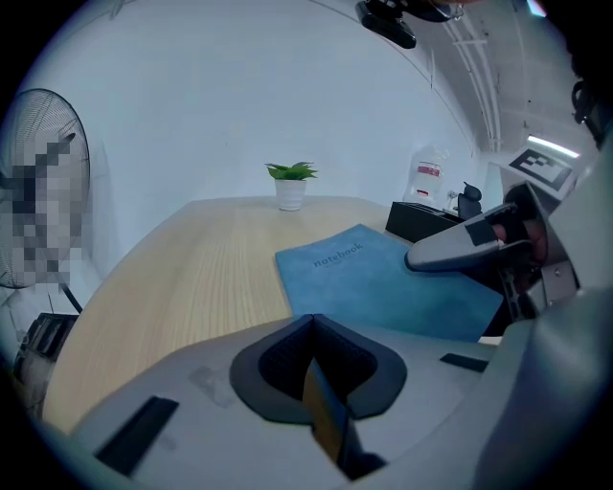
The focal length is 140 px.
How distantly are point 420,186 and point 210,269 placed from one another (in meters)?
1.507

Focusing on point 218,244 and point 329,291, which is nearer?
point 329,291

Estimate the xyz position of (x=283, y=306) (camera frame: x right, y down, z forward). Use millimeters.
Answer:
(-25, 60, 133)

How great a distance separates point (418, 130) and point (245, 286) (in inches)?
65.65

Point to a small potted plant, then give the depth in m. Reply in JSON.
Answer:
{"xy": [292, 184], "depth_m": 0.402}

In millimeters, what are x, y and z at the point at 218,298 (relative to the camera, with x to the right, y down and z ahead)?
(-94, 55, 130)

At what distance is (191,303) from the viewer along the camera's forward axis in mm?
117

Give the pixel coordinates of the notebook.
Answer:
(383, 282)

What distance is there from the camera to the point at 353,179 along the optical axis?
865mm

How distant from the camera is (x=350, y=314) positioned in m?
0.128

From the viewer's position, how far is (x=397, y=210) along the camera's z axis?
0.325m

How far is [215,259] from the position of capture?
18.7 centimetres

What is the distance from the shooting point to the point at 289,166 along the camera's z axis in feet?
2.199

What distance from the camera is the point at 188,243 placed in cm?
21.9

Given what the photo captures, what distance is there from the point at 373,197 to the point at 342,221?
0.778 meters

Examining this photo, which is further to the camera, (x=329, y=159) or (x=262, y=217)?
(x=329, y=159)

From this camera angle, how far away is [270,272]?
178 mm

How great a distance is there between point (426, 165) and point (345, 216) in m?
1.155

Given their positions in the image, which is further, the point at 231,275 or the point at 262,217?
the point at 262,217
